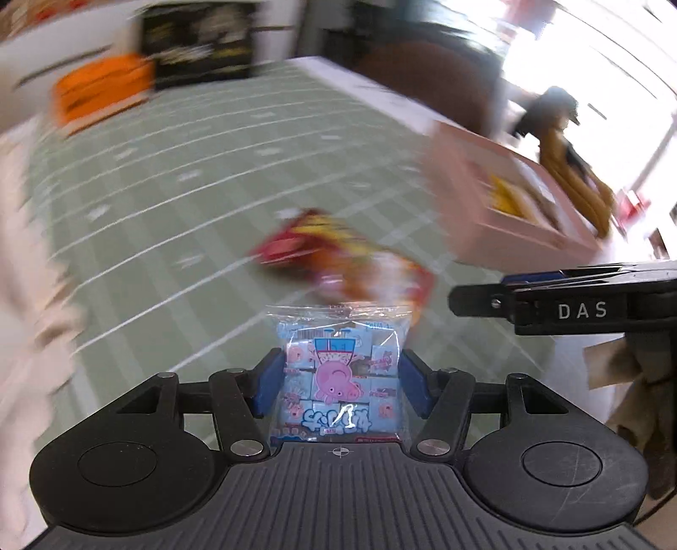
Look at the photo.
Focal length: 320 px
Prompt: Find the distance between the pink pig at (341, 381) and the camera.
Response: approx. 12.8 cm

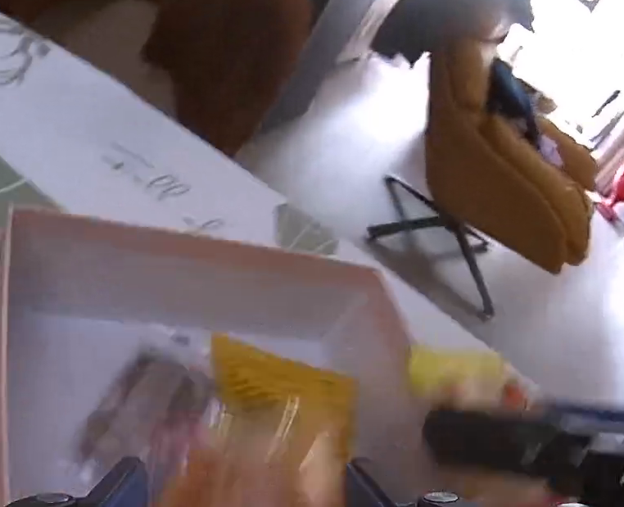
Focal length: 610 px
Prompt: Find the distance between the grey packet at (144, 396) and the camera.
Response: approx. 26.7 cm

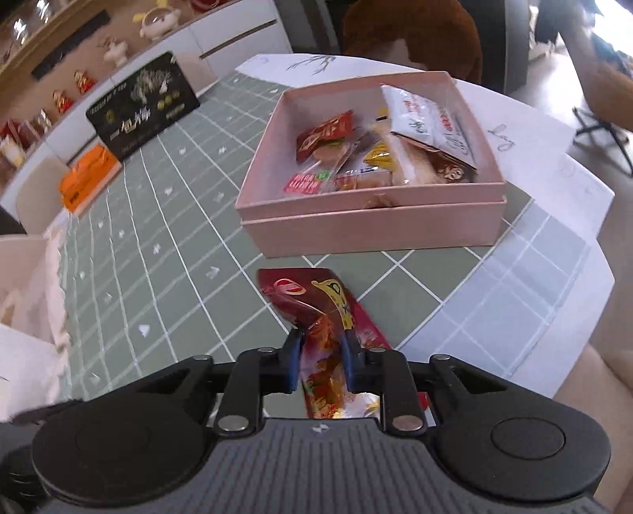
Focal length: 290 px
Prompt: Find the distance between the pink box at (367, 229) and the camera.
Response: approx. 21.6 cm

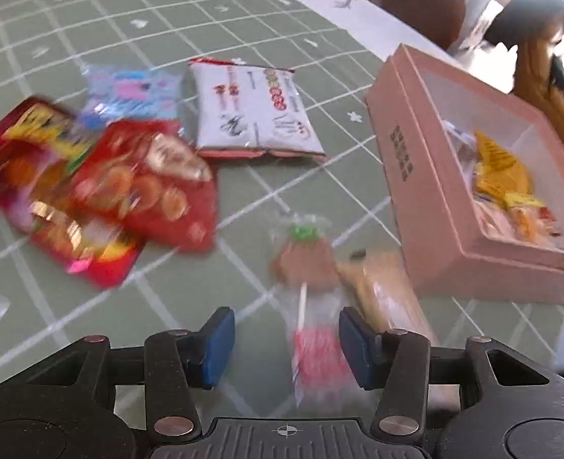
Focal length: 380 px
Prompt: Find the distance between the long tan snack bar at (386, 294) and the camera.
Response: approx. 20.7 cm

